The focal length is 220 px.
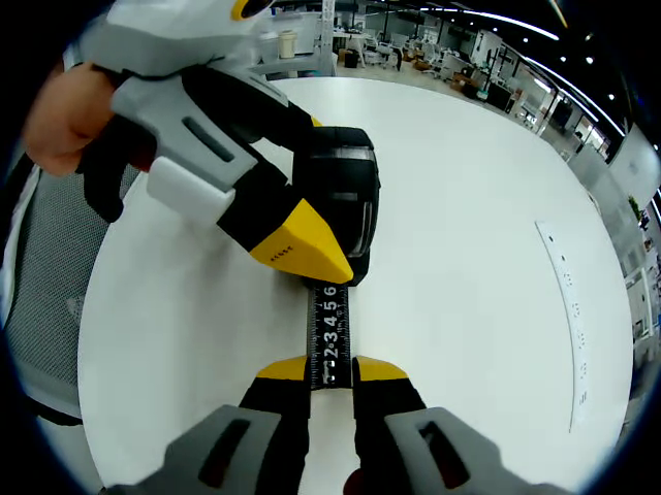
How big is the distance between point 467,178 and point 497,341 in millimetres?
192

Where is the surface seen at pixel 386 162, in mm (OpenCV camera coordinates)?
(58, -103, 225)

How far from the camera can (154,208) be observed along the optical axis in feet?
0.605

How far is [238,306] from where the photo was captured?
141mm

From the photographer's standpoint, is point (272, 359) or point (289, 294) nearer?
point (272, 359)

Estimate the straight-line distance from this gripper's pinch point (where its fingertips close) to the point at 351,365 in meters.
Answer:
0.020

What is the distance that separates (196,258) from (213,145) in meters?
0.125

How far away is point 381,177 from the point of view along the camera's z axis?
210mm

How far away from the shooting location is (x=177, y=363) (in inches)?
4.52

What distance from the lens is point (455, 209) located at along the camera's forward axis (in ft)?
0.641

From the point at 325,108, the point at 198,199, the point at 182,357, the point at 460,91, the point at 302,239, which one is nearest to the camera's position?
the point at 198,199

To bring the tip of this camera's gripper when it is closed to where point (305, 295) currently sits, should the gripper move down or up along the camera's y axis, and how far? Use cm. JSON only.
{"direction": "up", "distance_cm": 3.3}

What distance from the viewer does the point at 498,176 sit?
23.9 cm

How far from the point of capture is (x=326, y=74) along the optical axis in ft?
2.355

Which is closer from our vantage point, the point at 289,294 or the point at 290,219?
the point at 290,219

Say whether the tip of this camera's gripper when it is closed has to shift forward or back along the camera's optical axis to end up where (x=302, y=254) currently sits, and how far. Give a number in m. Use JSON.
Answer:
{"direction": "back", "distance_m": 0.038}

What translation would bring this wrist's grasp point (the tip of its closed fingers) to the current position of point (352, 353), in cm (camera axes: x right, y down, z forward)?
(0.8, 0.2, 0.4)

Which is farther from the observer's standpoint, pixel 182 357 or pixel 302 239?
pixel 182 357

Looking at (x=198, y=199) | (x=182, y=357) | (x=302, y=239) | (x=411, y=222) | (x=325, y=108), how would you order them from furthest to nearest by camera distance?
(x=325, y=108) → (x=411, y=222) → (x=182, y=357) → (x=302, y=239) → (x=198, y=199)

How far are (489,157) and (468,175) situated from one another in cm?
10.6

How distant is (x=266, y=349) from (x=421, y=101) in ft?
1.651

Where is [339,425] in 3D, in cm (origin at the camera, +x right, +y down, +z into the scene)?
(0.3, 10.7, 10.6)

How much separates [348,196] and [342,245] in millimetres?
26

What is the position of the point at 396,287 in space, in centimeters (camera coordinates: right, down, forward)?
(4.5, 2.4, 15.3)

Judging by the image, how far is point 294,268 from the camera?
0.095 m

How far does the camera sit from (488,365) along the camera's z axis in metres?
0.122

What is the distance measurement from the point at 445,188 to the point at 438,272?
10.8 centimetres
